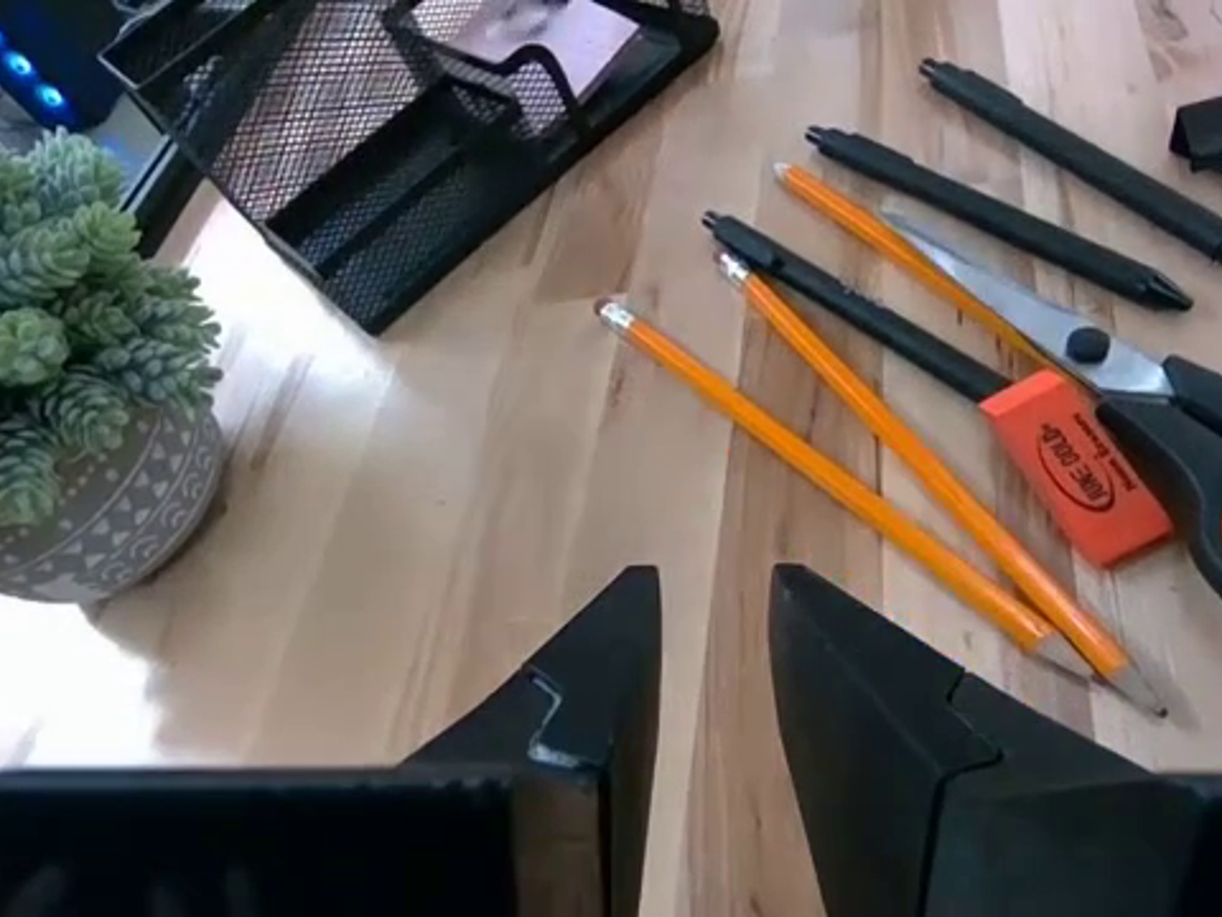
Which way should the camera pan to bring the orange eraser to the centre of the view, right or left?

right

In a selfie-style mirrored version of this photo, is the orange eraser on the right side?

no

